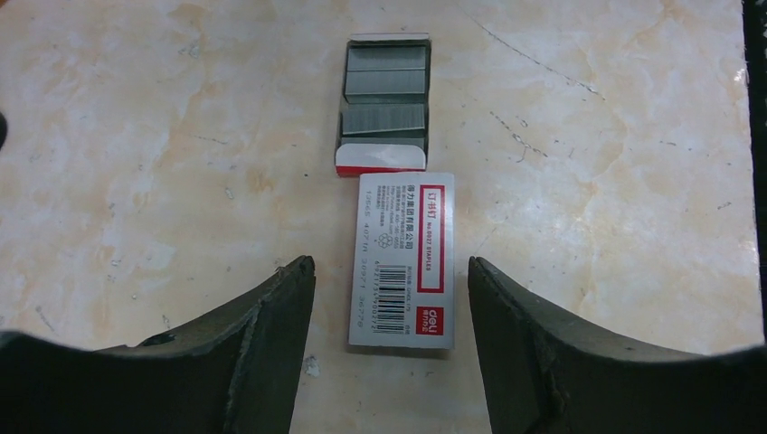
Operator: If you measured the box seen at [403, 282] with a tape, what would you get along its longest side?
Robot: 0.067 metres.
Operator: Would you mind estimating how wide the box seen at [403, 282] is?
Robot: 0.038 metres.
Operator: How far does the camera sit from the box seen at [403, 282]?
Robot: 0.148 metres.
